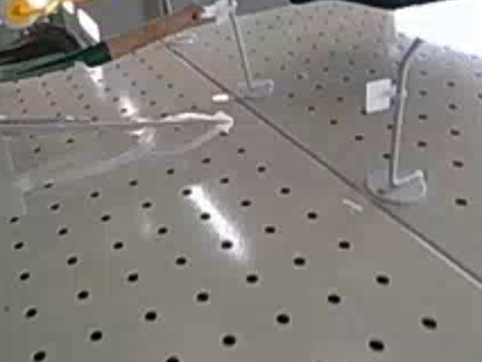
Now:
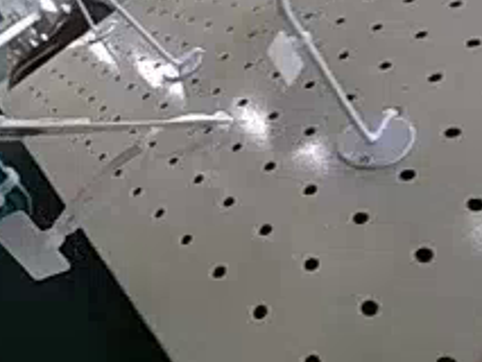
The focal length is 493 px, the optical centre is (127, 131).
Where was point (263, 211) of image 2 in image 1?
out of view
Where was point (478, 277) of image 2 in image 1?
out of view
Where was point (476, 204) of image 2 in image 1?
out of view
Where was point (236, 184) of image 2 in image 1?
out of view
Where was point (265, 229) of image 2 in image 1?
out of view
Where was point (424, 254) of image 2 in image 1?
out of view
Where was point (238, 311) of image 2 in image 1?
out of view
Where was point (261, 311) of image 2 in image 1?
out of view
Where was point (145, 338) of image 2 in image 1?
out of view
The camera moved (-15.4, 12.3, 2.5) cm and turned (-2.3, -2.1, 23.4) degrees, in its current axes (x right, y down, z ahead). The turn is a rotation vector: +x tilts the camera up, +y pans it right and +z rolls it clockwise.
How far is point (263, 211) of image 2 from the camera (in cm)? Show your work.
In image 1: out of view, so can't triangulate
Depth by eye ≈ 23.8 cm
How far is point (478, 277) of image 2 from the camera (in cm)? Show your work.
In image 1: out of view, so can't triangulate
Depth by eye ≈ 16.8 cm
